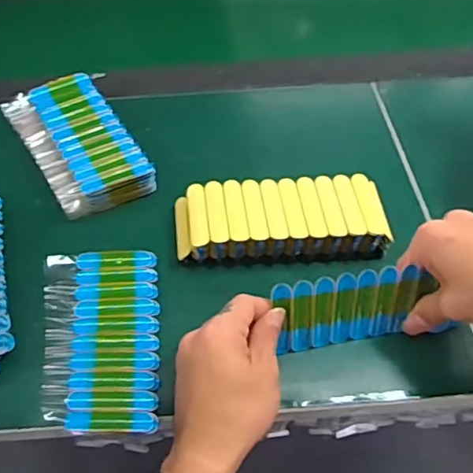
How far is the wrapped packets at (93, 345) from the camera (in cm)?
44.1
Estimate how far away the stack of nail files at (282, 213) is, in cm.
47.9
